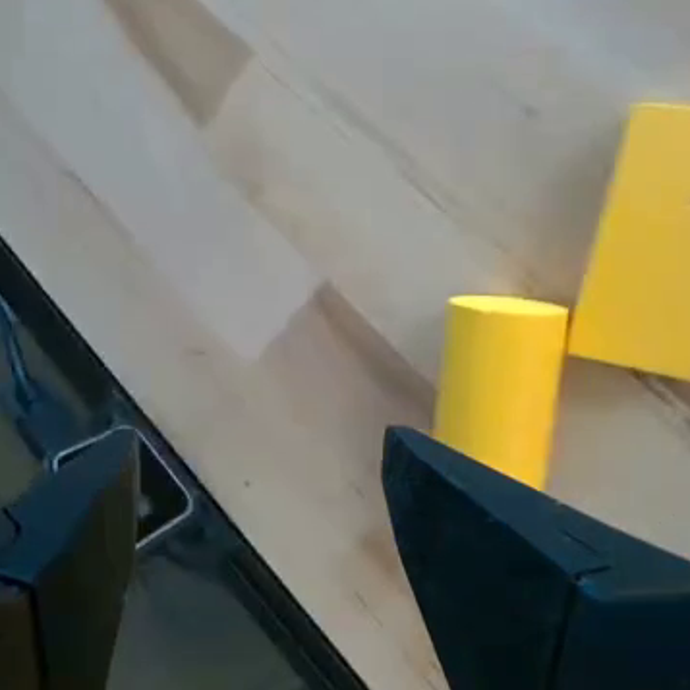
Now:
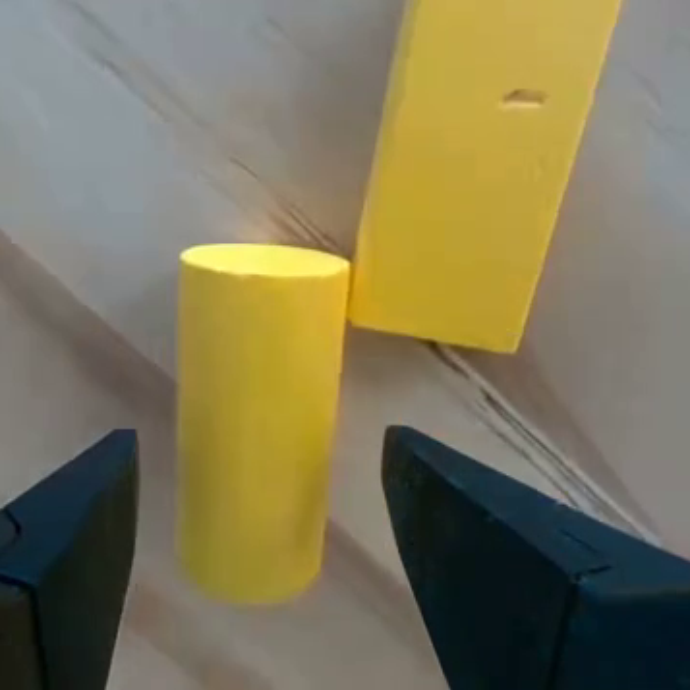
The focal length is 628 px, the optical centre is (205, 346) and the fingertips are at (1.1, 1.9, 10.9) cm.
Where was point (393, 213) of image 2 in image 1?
[603, 278]
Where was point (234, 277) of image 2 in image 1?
[482, 311]
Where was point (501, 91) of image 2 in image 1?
[689, 197]
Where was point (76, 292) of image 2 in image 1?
[373, 323]
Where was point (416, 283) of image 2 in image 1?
[620, 325]
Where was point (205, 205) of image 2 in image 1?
[468, 270]
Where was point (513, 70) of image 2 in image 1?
out of view
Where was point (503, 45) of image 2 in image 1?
out of view
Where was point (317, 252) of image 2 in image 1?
[547, 303]
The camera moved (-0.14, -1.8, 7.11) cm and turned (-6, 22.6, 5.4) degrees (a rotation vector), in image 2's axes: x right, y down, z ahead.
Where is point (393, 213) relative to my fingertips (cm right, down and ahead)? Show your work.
In image 1: (603, 278)
Lens distortion: small
With the camera's turn undone = (603, 278) rotated by (6, -22.6, -5.4) degrees = (308, 203)
Disparity in x = 308 − 393 = -85 px
Pixels from centre = 308 − 205 = 103 px
Depth = (focal length × move right − pixels from centre × move ahead) / disparity = (628 × (-0.14) − 103 × 7.11) / (-85) = (-87.92 − 732.33) / (-85) = -820.25 / (-85) = 9.7 cm
Right of the camera = (x − centre x) × depth / focal length = (393 − 205) × 9.7 / 628 = 2.9 cm
Down from the camera = (y − centre y) × depth / focal length = (213 − 346) × 9.7 / 628 = -2.1 cm
Offset = (right, down, depth) − fingertips = (2.9, -2.1, 9.7) − (1.1, 1.9, 10.9) = (1.8, -4.0, -1.2) cm
Between the fingers? no
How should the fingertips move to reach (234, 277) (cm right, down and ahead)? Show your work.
In image 1: (482, 311)
Lens distortion: small
With the camera's turn undone = (482, 311) rotated by (6, -22.6, -5.4) degrees = (213, 237)
Disparity in y = 237 − 277 = -40 px
Pixels from centre = 237 − 346 = -109 px
Depth = (focal length × move down − pixels from centre × move ahead) / disparity = (628 × (-1.8) − (-109) × 7.11) / (-40) = (-1130.4 − (-774.99)) / (-40) = -355.41 / (-40) = 8.9 cm
Right of the camera = (x − centre x) × depth / focal length = (234 − 205) × 8.9 / 628 = 0.4 cm
Down from the camera = (y − centre y) × depth / focal length = (277 − 346) × 8.9 / 628 = -1.0 cm
Offset = (right, down, depth) − fingertips = (0.4, -1.0, 8.9) − (1.1, 1.9, 10.9) = (-0.7, -2.9, -2.0) cm
Between the fingers? no
